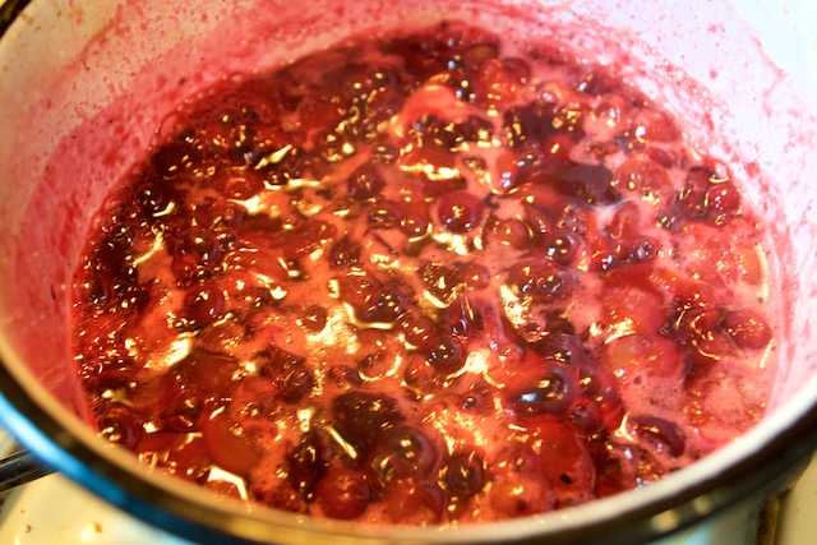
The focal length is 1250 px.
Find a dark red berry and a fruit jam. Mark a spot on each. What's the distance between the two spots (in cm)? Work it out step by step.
Dark red berry: pixel (364, 416), depth ≈ 31.6 cm
Fruit jam: pixel (427, 289), depth ≈ 34.2 cm
Gap across the image ≈ 3.6 cm
Depth gap = 34.2 - 31.6 = 2.6 cm
Total distance = sqrt(gap across the image^2 + depth gap^2) = sqrt(3.6^2 + 2.6^2) = 4.4 cm
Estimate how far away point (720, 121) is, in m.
0.38
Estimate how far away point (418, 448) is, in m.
0.31
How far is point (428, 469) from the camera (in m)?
0.31
